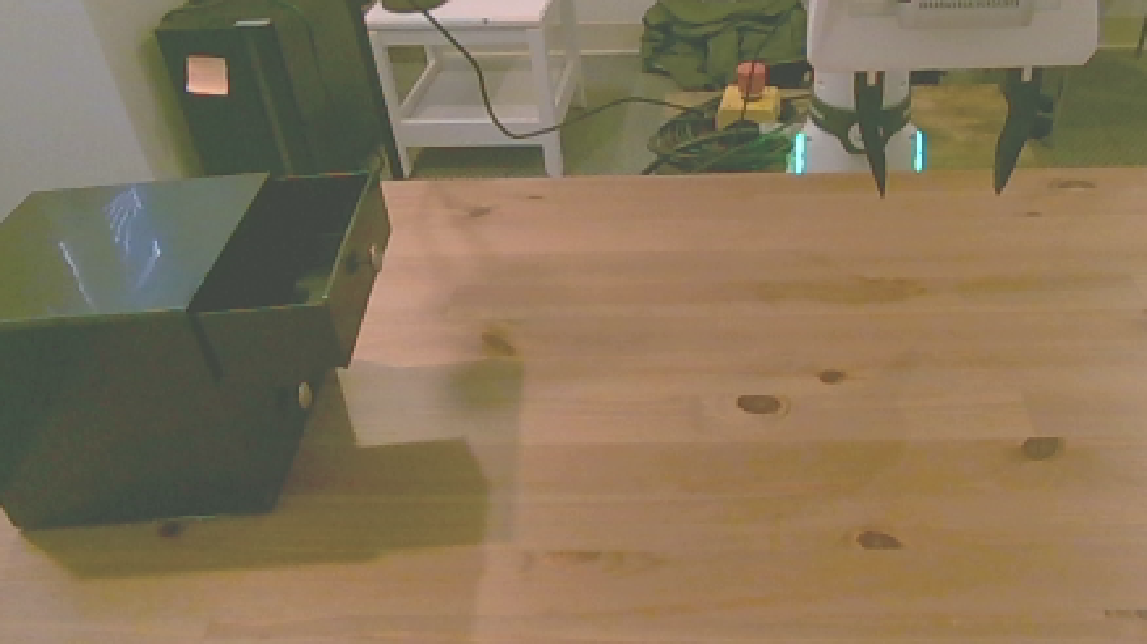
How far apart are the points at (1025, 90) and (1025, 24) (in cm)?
4.9
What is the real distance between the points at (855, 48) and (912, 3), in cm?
4.8
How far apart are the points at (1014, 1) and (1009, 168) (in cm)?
12.2
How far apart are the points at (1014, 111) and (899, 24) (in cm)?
10.6
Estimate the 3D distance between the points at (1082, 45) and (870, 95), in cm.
14.5
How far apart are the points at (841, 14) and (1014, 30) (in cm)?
11.7
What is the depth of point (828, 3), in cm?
68.3
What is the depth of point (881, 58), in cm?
70.2
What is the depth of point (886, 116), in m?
0.727
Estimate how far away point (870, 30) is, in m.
0.694
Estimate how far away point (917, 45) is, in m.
0.696
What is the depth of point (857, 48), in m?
0.700
